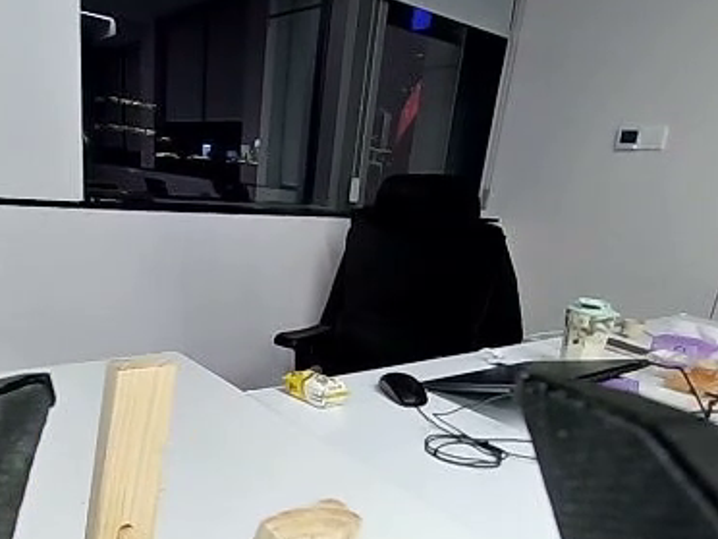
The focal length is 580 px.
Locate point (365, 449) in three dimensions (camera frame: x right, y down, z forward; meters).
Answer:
(0.010, 0.237, 0.752)

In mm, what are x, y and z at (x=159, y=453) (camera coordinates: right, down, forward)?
(-97, 89, 268)

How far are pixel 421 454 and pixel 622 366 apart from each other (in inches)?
16.95

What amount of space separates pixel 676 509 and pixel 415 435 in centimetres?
78.2

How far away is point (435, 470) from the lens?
2.369ft

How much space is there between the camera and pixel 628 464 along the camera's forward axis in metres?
0.071

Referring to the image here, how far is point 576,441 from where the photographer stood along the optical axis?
0.270 ft

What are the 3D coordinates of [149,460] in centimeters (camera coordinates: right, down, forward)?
(-10.1, 9.2, 26.6)

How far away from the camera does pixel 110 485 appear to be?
10.16 inches

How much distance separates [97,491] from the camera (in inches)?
10.20

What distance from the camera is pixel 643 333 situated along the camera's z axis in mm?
1353

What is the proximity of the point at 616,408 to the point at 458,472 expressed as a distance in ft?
2.289

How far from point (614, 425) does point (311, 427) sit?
0.758m

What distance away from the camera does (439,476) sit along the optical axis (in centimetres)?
70.6

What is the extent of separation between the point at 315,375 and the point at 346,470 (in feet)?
0.727

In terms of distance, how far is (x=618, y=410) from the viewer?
0.075 metres

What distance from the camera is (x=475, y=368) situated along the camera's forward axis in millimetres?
1145
